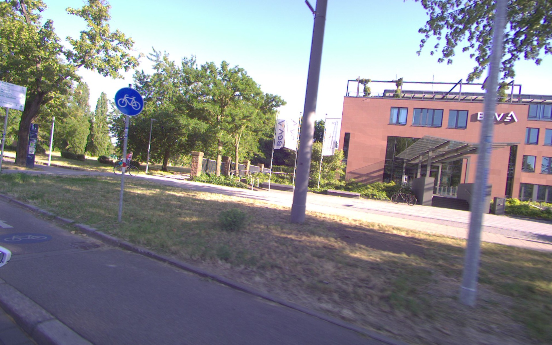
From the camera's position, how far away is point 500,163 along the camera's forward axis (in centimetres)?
3440

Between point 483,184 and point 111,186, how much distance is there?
45.0ft

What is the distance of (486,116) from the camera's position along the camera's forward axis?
12.0 ft

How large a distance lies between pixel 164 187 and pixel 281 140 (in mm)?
12111

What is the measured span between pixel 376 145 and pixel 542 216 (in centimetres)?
1866

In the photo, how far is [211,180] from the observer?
72.3 feet

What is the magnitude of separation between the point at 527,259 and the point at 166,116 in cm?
2355

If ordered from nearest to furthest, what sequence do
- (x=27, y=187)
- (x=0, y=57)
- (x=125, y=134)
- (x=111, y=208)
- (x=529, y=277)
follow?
(x=529, y=277)
(x=111, y=208)
(x=27, y=187)
(x=0, y=57)
(x=125, y=134)

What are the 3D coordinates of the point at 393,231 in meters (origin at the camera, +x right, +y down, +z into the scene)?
(3.61, 1.54, 8.84)

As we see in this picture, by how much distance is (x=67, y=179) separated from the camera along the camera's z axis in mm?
14289

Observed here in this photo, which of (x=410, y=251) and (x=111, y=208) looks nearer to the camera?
(x=410, y=251)

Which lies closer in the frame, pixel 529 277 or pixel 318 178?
pixel 529 277

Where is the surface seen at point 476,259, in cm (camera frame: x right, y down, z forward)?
(253, 97, 360)

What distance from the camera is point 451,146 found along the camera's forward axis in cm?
2401

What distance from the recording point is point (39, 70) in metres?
17.1

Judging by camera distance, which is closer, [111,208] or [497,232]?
[111,208]

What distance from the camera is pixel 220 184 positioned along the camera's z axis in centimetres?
2069

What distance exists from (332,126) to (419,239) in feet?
54.3

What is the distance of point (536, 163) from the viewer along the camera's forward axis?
129 ft

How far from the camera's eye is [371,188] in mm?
27987

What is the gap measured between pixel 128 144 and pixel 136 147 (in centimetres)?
101

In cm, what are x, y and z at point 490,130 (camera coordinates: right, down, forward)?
(272, -61, 363)

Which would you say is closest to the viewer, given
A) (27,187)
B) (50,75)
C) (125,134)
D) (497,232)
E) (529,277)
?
(529,277)
